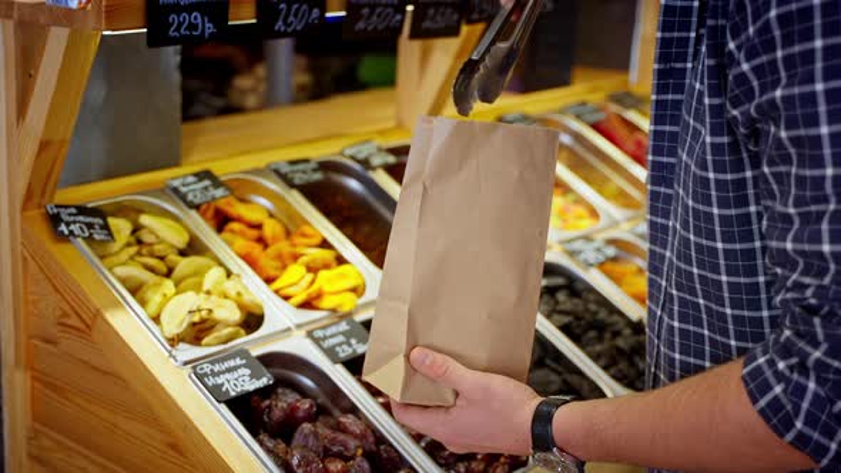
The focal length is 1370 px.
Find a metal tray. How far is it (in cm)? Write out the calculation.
Location: (194, 248)
Edges: (106, 200), (243, 342)
Size in the image = √((243 − 106)² + (342 − 200)²) = 197 px
Real size ≈ 22.4 cm
Depth = focal length × real size ÷ size in the image = 1370 × 22.4 ÷ 197 = 155.8 cm
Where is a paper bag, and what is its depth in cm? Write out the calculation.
Location: (463, 255)
Edges: (421, 403), (501, 124)
Size in the image = √((501 − 421)² + (403 − 124)²) = 290 px
Real size ≈ 23.4 cm
Depth = focal length × real size ÷ size in the image = 1370 × 23.4 ÷ 290 = 110.5 cm
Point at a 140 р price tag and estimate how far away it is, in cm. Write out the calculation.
Location: (233, 375)
Edges: (195, 376), (270, 373)
Size in the image = √((270 − 195)² + (376 − 373)²) = 75 px
Real size ≈ 7.4 cm
Depth = focal length × real size ÷ size in the image = 1370 × 7.4 ÷ 75 = 135.2 cm
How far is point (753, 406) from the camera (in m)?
1.008
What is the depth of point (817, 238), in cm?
97.3
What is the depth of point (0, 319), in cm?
152.2
